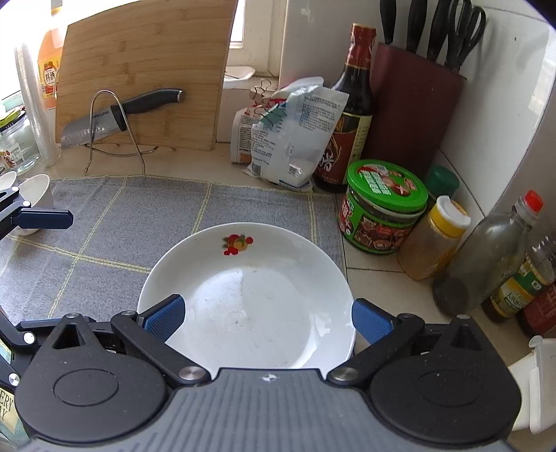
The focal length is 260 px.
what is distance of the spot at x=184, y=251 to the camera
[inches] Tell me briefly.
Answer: 9.4in or so.
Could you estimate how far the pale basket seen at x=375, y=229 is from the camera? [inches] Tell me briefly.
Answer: This image doesn't seem to have a pale basket in it.
